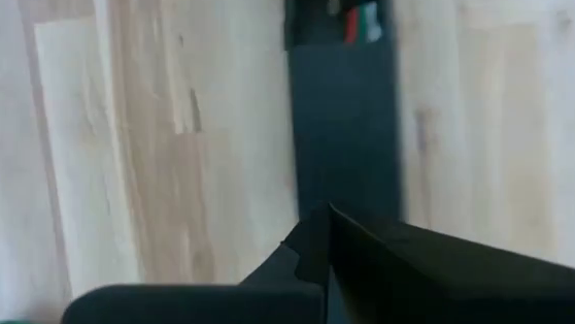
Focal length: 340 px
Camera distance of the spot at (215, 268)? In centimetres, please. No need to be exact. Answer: roughly 22 cm
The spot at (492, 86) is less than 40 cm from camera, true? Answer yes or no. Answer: yes
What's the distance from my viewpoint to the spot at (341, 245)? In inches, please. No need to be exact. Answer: roughly 3 in
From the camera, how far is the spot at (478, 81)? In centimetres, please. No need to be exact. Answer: roughly 20 cm
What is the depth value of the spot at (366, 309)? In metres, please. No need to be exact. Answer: roughly 0.07 m
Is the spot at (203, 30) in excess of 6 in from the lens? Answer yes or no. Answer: yes
